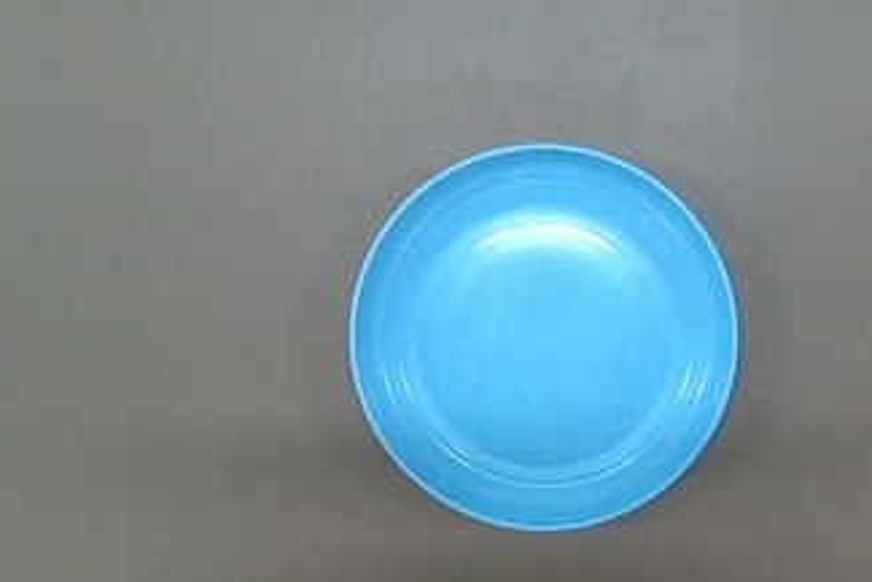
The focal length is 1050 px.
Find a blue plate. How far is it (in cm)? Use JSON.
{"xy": [542, 340], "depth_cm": 54.9}
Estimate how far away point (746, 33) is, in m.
0.530
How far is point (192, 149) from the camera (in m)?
0.545
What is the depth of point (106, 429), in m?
0.569
